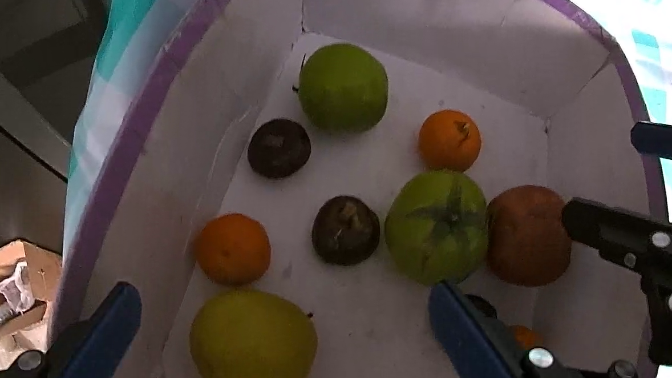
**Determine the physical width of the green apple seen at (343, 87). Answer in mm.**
I'd estimate 59 mm.

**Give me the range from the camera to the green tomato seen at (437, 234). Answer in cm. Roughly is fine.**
17 cm from the camera.

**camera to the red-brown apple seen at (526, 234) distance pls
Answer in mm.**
Somewhere near 169 mm.

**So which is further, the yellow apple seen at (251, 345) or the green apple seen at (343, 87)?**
That's the green apple.

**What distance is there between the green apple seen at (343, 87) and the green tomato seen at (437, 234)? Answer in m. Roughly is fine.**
Around 0.10 m, point to point.

